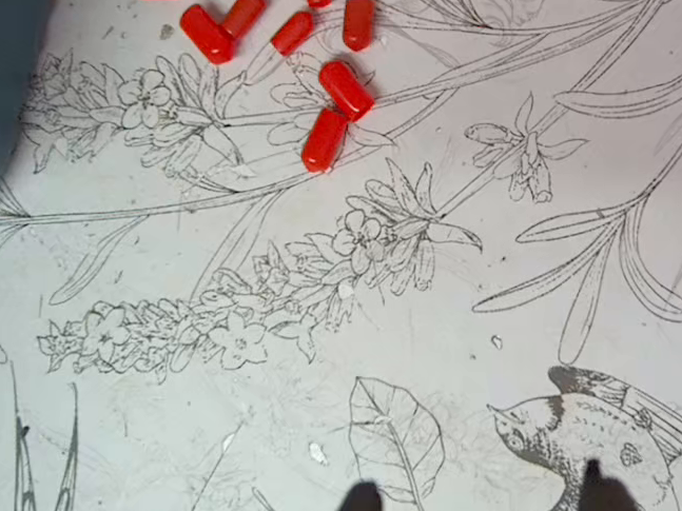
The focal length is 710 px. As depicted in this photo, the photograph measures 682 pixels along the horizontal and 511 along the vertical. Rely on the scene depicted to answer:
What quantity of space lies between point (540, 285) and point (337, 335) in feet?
0.258

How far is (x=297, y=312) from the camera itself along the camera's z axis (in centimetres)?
28.8

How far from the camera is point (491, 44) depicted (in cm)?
26.8

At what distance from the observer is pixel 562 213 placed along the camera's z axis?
10.40 inches

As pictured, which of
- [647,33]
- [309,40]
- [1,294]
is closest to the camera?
[647,33]

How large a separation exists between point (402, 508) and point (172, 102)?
16.9cm

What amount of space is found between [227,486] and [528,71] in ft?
0.604

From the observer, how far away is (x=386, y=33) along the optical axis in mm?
277

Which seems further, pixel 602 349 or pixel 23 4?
pixel 23 4

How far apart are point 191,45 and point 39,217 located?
0.085 metres

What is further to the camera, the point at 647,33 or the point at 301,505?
the point at 301,505

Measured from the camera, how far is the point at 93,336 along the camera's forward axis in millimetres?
305

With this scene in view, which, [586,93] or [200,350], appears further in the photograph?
[200,350]

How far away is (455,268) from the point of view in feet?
0.899

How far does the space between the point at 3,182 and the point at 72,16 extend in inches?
2.62

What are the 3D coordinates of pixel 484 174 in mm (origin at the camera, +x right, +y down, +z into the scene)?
(56, -30, 270)

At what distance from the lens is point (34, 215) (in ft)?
1.016

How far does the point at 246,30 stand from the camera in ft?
0.938

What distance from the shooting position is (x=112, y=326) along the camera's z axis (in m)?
0.304

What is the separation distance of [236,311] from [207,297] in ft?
0.041

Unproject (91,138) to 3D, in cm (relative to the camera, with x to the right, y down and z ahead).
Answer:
(-9.6, -4.6, 30.4)

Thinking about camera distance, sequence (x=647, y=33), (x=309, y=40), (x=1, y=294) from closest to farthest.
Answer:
(x=647, y=33) < (x=309, y=40) < (x=1, y=294)

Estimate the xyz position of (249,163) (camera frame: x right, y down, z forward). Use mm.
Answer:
(-34, -35, 291)
